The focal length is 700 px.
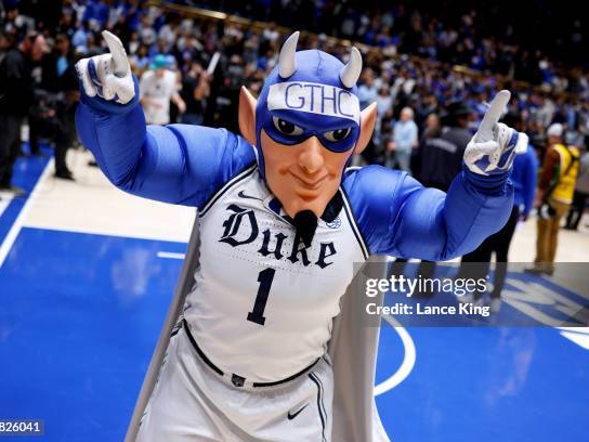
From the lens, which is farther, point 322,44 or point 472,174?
point 322,44

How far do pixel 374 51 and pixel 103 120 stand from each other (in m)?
17.3

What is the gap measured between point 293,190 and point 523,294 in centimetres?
559

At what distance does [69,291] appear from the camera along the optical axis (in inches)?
230

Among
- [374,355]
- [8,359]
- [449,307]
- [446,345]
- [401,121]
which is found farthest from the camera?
[401,121]

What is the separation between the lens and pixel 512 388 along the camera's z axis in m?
5.33

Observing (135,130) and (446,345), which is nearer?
(135,130)

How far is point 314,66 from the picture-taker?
246cm

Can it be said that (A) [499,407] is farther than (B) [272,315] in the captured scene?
Yes

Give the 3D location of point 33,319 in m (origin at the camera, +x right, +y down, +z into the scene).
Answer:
(-1.96, 0.73, 5.21)

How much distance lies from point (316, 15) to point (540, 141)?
7.69 meters

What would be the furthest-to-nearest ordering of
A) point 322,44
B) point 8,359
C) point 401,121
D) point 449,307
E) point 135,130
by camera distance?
point 322,44, point 401,121, point 8,359, point 449,307, point 135,130

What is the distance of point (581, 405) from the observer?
5195 millimetres

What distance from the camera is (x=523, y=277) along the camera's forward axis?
8.14 metres

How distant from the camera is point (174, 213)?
30.0 feet

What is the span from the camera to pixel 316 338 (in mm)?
2522

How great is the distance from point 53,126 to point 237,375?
1050cm

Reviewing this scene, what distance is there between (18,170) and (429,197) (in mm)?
8901

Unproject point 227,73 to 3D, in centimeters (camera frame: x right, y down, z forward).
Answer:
(-116, -256, 1210)

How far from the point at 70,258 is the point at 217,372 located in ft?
15.2

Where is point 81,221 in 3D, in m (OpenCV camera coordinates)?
(-2.45, 0.01, 8.02)

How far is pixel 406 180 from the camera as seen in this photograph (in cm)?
265

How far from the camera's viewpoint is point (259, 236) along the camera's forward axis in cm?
239
